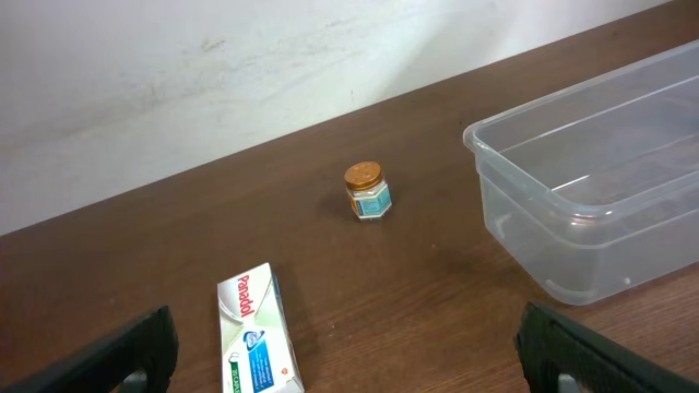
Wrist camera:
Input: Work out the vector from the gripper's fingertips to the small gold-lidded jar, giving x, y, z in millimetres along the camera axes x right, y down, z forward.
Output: (18, -44, 265)
